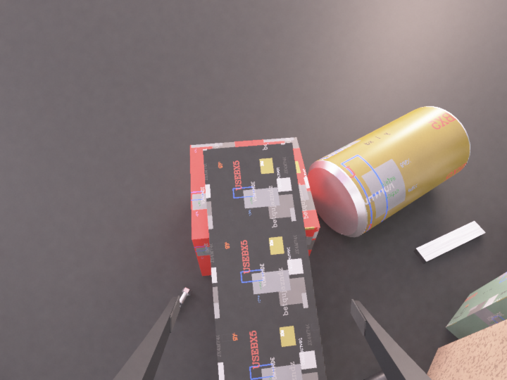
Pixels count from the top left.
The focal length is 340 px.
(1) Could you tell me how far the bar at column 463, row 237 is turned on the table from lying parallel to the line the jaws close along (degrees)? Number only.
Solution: 25
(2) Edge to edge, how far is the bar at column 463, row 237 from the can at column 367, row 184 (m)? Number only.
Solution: 0.033
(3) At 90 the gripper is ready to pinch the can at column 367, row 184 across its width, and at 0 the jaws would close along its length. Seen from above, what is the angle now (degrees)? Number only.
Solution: 33
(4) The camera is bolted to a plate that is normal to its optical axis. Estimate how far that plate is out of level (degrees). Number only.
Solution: 35
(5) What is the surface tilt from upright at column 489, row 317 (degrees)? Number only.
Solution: 0
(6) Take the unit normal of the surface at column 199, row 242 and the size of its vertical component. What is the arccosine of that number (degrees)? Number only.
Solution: 89
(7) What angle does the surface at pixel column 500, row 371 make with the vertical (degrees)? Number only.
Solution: 0
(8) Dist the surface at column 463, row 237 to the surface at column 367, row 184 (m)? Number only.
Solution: 0.111
